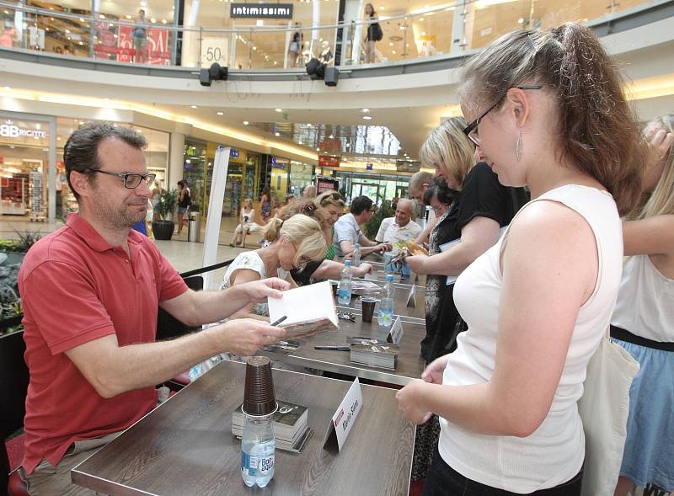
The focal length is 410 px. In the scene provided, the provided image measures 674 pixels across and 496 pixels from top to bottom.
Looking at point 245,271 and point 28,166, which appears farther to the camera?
point 28,166

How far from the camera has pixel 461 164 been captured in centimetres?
197

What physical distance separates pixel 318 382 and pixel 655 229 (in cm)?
125

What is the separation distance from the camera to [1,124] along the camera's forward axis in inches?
434

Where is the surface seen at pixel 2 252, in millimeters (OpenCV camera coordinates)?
(-2516, 32, 3088)

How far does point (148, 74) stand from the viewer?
32.0 feet

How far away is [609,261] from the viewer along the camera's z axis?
69cm

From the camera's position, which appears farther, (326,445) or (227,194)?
(227,194)

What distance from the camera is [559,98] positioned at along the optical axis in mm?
736

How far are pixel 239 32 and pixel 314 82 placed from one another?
248 cm

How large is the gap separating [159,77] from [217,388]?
33.1 feet

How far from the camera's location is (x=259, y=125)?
13.5 meters

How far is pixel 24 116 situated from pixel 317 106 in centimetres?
810

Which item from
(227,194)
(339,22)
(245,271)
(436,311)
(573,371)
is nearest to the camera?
(573,371)

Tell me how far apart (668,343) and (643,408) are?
0.25 m

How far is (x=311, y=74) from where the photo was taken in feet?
28.3

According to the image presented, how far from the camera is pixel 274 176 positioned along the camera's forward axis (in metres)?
20.2

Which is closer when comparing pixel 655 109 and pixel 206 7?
pixel 655 109

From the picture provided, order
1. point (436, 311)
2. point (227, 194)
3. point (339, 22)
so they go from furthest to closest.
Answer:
point (227, 194)
point (339, 22)
point (436, 311)

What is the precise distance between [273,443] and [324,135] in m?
14.2

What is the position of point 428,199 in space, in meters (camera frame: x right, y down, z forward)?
(0.89, -0.47, 3.97)

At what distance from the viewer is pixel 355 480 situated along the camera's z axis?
3.50 feet

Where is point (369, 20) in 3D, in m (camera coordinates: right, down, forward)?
(0.69, -4.87, 8.77)
